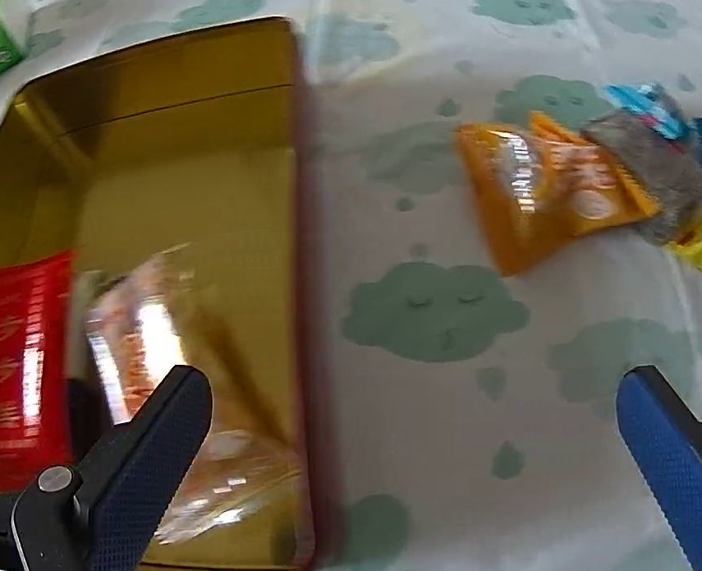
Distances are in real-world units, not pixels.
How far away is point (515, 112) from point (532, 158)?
6.0cm

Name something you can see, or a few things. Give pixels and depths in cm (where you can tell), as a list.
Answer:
- gold-lined toffee tin [254,130]: 25.4 cm
- clear orange-printed bag [156,352]
- red packet [20,368]: 17.9 cm

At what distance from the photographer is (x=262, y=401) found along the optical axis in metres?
0.20

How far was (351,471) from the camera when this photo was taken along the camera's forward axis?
0.589 ft

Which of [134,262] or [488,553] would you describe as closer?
[488,553]

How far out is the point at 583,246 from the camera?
203 millimetres

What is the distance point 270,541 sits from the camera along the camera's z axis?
17.2cm

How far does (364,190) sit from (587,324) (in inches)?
4.53

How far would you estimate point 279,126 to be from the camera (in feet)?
0.83

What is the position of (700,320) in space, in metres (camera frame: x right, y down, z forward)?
(0.149, 0.019, 0.181)

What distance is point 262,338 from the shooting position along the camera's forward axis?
0.21m

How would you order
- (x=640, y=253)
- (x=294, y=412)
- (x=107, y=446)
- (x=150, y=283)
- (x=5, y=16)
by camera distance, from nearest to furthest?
1. (x=107, y=446)
2. (x=294, y=412)
3. (x=150, y=283)
4. (x=640, y=253)
5. (x=5, y=16)

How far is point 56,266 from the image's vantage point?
0.20 m

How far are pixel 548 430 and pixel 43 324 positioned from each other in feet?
0.68

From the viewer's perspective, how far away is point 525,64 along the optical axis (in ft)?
0.83

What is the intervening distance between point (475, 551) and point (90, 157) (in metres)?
0.28

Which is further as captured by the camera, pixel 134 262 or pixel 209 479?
pixel 134 262

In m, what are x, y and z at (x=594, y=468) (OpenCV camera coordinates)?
(0.088, 0.071, 0.166)
